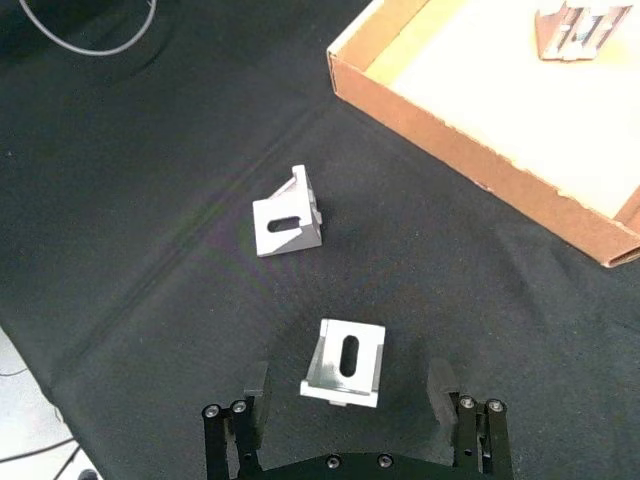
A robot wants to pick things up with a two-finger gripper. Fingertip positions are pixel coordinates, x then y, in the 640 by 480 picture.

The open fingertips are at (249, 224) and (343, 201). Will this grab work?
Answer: Yes

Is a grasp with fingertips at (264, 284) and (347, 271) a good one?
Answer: No

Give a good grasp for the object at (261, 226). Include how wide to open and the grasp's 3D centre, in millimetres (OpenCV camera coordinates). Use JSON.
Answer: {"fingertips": [[284, 179], [301, 259]], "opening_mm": 53, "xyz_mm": [-16, -14, 236]}

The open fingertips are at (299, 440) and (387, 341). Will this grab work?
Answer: No

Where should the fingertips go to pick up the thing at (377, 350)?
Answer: [[301, 366], [392, 377]]

